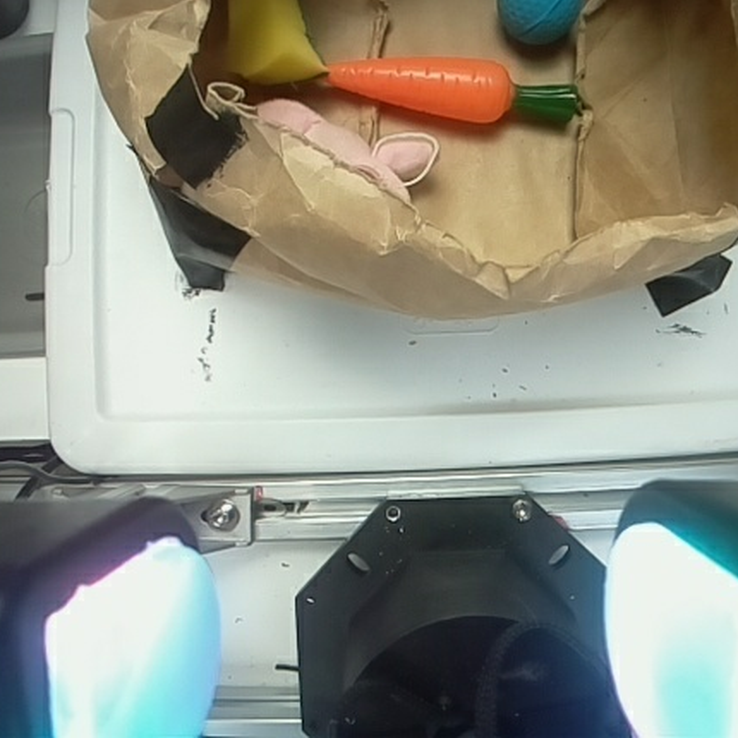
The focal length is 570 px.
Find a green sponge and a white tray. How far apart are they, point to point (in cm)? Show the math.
Green sponge: pixel (263, 30), depth ≈ 25.4 cm
White tray: pixel (447, 378), depth ≈ 27.4 cm
Gap in the image plane ≈ 18.2 cm
Depth gap = 27.4 - 25.4 = 2.0 cm
Total distance = sqrt(gap in the image plane^2 + depth gap^2) = sqrt(18.2^2 + 2.0^2) = 18.3 cm
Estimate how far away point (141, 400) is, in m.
0.277
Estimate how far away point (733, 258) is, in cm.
27.8
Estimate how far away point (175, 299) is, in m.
0.280
